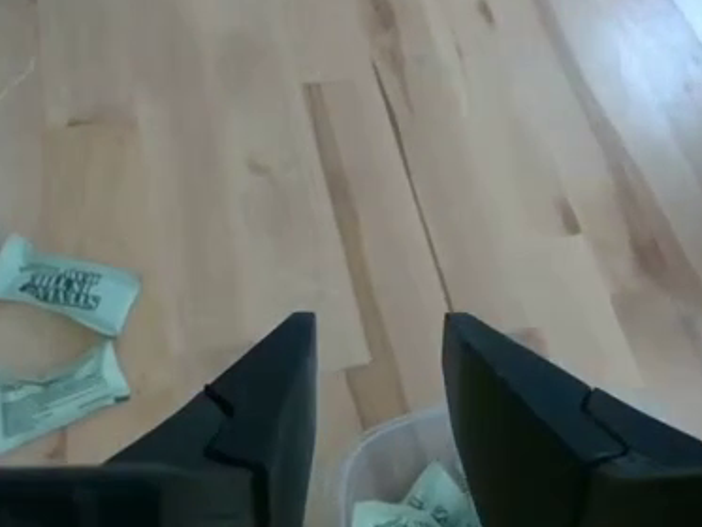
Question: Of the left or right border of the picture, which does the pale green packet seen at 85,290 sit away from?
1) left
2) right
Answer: 2

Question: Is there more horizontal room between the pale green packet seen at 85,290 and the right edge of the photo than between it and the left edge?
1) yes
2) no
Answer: 1

